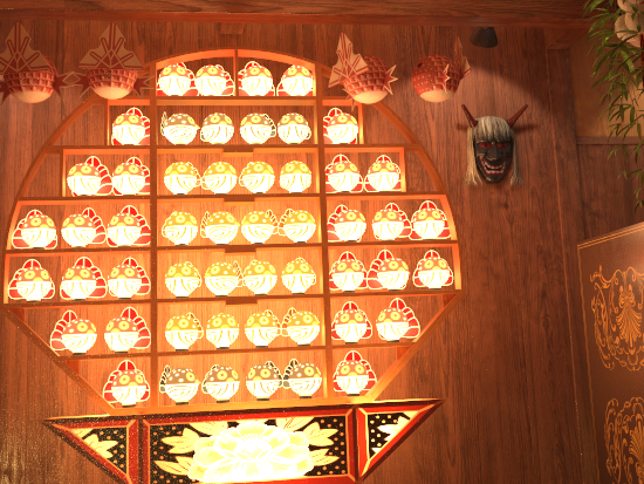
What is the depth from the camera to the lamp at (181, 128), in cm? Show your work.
Edges: (160, 128), (198, 128)
Actual size across the line of sight ≈ 16.7 cm
Size in pixels = 198 - 160 = 38 px
Focal length ≈ 1030 px
Depth = focal length · actual size / size in pixels = 1030 · 16.7 / 38 = 452.7 cm
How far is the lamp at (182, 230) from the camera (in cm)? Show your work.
Edges: (161, 229), (199, 229)
Actual size across the line of sight ≈ 16.1 cm
Size in pixels = 199 - 161 = 38 px
Depth = focal length · actual size / size in pixels = 1030 · 16.1 / 38 = 436.4 cm
